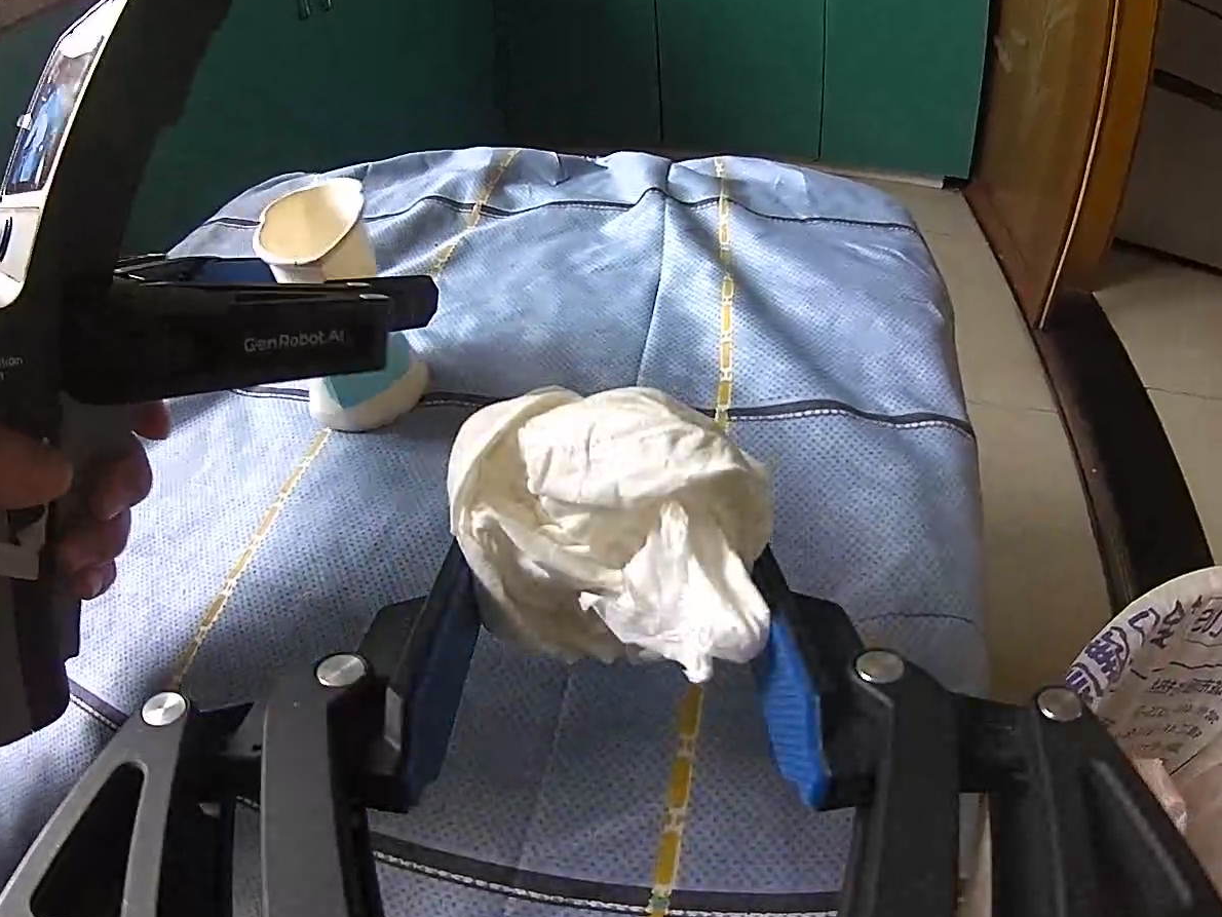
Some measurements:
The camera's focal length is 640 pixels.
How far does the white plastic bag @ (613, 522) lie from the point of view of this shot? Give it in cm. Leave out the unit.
10.1
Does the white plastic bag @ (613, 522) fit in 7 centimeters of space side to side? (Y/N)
Y
